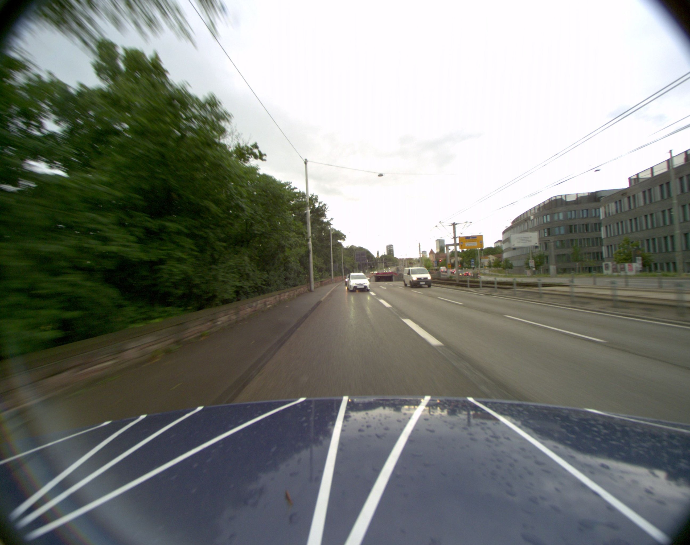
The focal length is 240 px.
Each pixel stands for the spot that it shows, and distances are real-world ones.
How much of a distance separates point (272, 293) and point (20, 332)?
10251 mm

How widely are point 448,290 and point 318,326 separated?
1519 cm

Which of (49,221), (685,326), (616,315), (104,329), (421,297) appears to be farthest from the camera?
(421,297)

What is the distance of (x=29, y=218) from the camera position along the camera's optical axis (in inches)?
133

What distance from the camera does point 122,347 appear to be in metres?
3.82

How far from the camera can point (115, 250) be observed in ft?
14.7

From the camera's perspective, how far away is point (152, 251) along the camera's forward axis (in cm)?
580

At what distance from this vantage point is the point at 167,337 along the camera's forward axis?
187 inches

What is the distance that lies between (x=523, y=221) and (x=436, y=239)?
64714mm

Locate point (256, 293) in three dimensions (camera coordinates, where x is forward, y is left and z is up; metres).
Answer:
(11.53, 4.29, -0.85)

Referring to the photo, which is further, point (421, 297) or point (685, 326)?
point (421, 297)

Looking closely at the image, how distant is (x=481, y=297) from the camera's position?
1496 centimetres

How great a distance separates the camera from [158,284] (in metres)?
5.90

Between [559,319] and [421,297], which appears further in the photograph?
[421,297]

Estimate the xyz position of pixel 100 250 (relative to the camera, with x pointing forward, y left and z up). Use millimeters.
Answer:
(4358, 4421, 452)

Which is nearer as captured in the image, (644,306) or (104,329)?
(104,329)

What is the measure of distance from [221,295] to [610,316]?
12513 mm

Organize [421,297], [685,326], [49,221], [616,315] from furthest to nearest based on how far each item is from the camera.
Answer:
[421,297] > [616,315] > [685,326] > [49,221]

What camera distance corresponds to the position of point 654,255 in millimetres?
35467

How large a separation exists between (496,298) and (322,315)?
10.3 meters

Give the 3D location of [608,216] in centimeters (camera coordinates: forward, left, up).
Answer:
(4358, -4710, 1057)

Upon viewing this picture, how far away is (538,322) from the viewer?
25.7 ft

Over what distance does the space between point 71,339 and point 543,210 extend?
9084 cm
